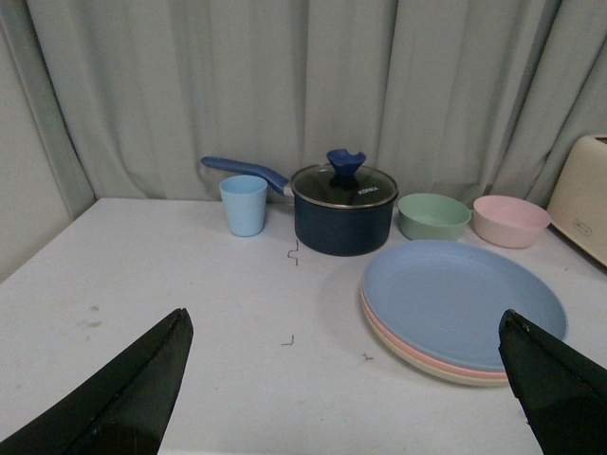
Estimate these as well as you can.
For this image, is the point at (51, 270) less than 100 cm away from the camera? yes
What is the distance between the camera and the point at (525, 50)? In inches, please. 21.6 in
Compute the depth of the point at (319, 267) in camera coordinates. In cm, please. 55.4 cm
